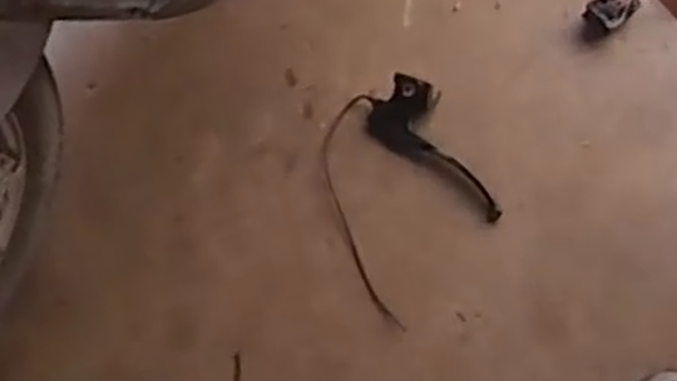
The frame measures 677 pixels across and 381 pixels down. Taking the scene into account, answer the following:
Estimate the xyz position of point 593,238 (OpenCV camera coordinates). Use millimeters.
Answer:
(262, 50, 892)

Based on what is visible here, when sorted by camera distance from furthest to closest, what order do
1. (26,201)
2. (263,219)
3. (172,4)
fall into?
(263,219) > (26,201) > (172,4)

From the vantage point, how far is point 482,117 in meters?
0.94

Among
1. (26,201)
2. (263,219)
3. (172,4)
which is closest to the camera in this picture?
(172,4)

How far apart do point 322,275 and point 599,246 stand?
0.28m

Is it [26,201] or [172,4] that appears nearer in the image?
[172,4]

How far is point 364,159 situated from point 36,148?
31.4 cm

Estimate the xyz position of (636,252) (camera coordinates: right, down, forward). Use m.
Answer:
(0.305, 0.064, 0.887)

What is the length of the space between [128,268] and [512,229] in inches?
15.27

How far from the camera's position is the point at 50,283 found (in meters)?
0.91

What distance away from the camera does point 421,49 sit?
38.36 inches

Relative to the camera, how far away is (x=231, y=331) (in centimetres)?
89.5

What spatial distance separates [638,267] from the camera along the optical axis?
881 mm

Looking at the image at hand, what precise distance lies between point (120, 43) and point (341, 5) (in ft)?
0.81

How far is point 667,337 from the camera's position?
2.808 feet

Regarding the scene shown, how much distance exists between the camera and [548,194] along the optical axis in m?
0.91

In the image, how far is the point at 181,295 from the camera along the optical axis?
35.91 inches

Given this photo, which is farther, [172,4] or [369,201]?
[369,201]

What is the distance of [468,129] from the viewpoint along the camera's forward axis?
3.078 feet

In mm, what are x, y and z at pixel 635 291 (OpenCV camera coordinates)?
(298, 102, 874)

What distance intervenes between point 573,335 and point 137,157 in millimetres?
484

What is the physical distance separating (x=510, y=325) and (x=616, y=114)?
9.99 inches

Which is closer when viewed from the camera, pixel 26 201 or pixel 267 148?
pixel 26 201
